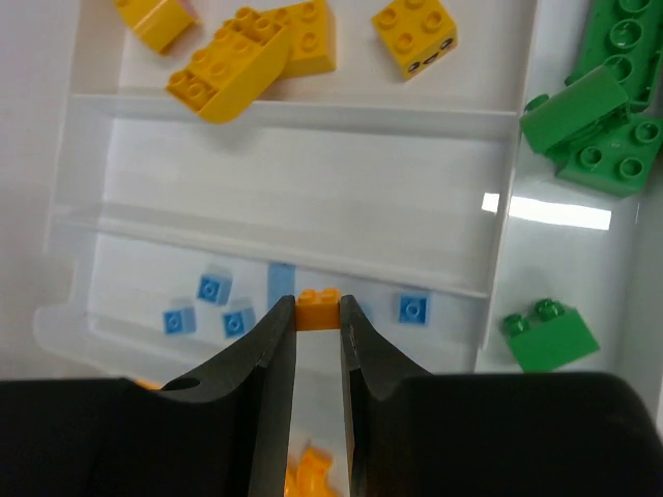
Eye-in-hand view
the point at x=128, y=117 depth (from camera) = 10.9 in
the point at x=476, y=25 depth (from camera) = 8.3 in
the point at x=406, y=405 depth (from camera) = 1.3 in
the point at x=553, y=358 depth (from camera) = 6.7 in
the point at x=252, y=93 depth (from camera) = 8.2 in
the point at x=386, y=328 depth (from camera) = 8.7 in
